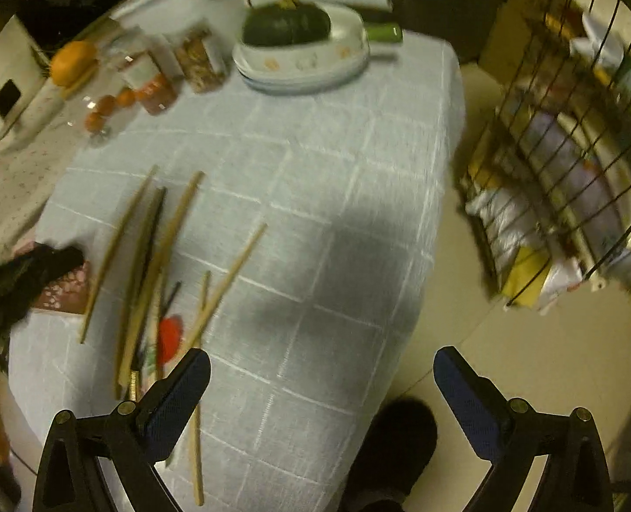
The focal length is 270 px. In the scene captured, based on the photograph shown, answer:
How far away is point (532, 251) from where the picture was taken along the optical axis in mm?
281

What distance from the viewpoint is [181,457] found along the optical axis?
0.178 metres

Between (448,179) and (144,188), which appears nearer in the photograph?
(144,188)

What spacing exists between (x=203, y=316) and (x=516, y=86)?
0.452 meters

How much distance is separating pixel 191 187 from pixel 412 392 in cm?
45.2

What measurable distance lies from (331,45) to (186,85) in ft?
0.803

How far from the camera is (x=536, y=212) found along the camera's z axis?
25.8 cm

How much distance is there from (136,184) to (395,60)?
377mm

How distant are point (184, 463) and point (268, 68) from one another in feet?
1.344

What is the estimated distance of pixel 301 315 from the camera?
0.209m

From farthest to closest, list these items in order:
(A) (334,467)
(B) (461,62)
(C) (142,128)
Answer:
(B) (461,62), (C) (142,128), (A) (334,467)

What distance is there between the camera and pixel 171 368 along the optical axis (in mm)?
204

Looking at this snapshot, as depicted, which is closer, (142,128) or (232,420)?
(232,420)

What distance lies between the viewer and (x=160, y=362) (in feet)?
0.663

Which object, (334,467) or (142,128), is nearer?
(334,467)

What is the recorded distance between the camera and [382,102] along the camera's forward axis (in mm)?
266

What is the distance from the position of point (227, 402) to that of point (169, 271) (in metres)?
0.133

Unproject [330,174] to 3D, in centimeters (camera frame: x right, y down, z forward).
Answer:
(1.3, -7.6, 24.3)

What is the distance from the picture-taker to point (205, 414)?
0.191 m

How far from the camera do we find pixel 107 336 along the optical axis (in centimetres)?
22.0

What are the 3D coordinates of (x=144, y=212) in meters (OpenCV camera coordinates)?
(-0.193, -0.052, 0.257)

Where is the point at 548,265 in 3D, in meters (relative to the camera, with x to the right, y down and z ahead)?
(0.295, 0.006, 0.247)

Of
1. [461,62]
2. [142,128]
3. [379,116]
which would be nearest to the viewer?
[379,116]
